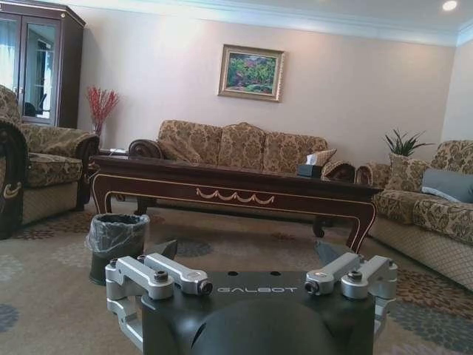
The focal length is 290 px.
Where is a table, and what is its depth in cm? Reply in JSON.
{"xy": [222, 183], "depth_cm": 163.9}
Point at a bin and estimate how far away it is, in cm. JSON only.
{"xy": [115, 239], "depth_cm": 115.9}
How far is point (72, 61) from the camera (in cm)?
339.9
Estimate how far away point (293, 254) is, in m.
1.862
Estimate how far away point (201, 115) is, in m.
3.664
